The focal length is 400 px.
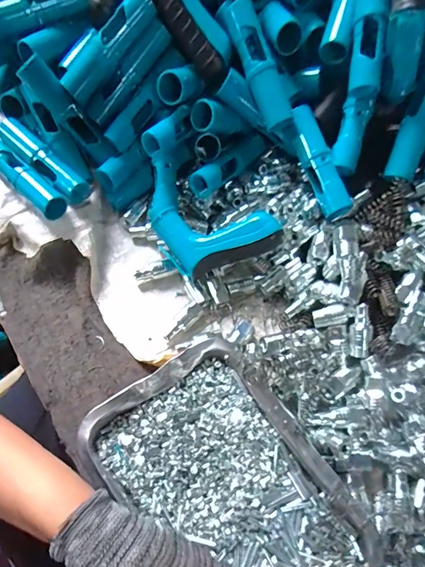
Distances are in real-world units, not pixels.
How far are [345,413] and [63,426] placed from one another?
0.278m

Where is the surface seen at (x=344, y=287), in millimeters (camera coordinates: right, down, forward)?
(131, 8, 406)

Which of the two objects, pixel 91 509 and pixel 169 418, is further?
pixel 169 418

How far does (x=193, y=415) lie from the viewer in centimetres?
37.9

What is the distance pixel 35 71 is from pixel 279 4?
10.38 inches

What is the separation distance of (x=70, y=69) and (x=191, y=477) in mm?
442

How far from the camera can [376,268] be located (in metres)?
0.429

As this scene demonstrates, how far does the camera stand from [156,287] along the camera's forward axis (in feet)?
1.537

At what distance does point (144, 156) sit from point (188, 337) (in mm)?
228

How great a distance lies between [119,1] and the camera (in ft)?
1.466

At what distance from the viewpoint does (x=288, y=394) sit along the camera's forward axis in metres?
0.397

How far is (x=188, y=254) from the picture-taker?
436 mm

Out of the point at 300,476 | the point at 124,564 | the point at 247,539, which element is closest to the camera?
the point at 124,564

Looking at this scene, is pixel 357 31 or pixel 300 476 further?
pixel 357 31

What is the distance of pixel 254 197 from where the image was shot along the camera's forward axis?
0.494 m

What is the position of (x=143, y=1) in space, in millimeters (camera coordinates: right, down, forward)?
(-70, -276, 441)

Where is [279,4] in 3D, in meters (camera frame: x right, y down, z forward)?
(0.069, -0.287, 0.469)

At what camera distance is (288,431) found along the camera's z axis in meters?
0.366

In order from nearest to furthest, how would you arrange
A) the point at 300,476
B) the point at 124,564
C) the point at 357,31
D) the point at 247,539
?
the point at 124,564
the point at 247,539
the point at 300,476
the point at 357,31

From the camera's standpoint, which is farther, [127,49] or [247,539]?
[127,49]

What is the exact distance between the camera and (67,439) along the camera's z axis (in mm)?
368

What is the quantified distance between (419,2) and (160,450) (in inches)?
18.27

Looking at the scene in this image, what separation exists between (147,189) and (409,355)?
355 millimetres
